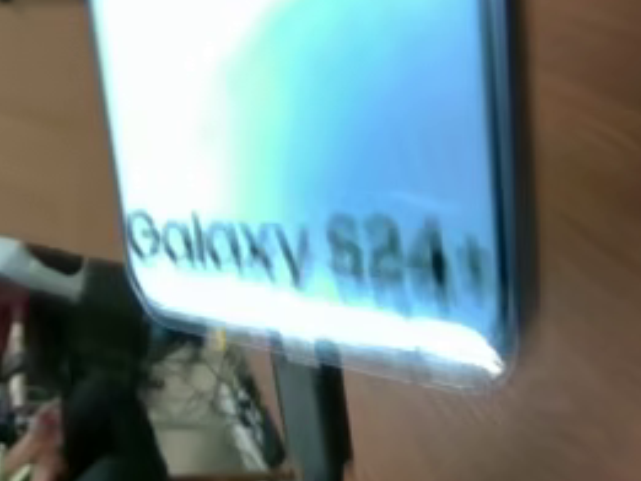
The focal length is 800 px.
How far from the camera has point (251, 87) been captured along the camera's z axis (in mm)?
115

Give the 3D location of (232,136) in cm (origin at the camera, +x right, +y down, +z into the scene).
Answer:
(-1.4, -1.6, 12.0)

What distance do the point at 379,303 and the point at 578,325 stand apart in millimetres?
411

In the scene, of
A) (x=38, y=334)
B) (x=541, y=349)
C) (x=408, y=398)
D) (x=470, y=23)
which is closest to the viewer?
(x=470, y=23)

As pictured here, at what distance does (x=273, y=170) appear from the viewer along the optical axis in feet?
0.38

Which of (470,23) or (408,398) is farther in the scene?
(408,398)

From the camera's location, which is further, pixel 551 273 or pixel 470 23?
pixel 551 273

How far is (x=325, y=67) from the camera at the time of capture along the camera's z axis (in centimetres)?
10.7

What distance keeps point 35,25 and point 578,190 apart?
58.0cm

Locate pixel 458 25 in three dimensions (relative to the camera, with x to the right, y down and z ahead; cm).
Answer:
(1.6, -2.5, 9.5)

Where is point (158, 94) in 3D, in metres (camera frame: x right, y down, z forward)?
(-0.027, -0.024, 0.128)

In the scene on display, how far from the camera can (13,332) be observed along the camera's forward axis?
10.186 ft

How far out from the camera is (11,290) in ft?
11.01

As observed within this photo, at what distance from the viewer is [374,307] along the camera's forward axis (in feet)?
0.36

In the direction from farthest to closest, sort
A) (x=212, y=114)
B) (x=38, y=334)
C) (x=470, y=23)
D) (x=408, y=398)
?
(x=38, y=334) → (x=408, y=398) → (x=212, y=114) → (x=470, y=23)

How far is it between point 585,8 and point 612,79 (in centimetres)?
6.2

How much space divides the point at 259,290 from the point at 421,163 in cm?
3.5

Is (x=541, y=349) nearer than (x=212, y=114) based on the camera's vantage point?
No

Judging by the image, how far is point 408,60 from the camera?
99 mm

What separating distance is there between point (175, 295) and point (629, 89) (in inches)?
16.81

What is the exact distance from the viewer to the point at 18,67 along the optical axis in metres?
0.82

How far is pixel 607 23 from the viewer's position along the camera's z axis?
52.1 centimetres

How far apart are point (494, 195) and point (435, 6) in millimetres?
23
